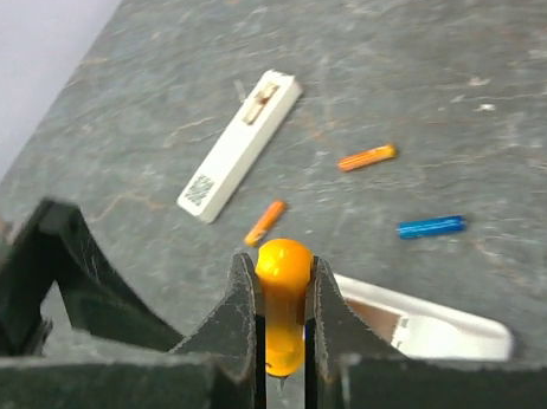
<question>is the surface at column 253, row 151 further away than 0.95 meters from cam</question>
<answer>No.</answer>
<question>Find the depth of the surface at column 168, row 234. (Unit: metres) Leave out the unit.</question>
<answer>0.436</answer>
<question>is the camera less than 0.65 meters away from the surface at column 392, row 305</question>
<answer>Yes.</answer>
<question>Which is more close to camera, the surface at column 84, row 6 or the surface at column 242, row 183?</question>
<answer>surface at column 242, row 183</answer>
<question>I'm wondering how far the surface at column 84, row 6 is from the surface at column 154, row 305. (Unit: metres) Leave out the unit.</question>
<answer>0.565</answer>
